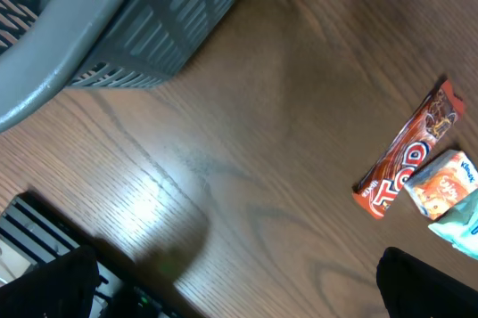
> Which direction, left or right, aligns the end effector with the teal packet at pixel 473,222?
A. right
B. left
A
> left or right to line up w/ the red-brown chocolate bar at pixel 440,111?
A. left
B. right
B
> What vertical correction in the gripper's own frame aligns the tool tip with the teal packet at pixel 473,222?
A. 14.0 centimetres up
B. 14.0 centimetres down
B
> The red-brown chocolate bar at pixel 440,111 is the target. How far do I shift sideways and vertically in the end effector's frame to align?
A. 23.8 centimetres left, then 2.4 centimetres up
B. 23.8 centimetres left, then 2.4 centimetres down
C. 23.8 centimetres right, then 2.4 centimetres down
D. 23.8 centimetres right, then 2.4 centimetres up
C
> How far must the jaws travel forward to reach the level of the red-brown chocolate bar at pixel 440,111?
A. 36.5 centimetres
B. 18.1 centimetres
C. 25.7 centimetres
C
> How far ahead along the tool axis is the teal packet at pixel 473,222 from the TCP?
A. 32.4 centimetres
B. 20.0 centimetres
B
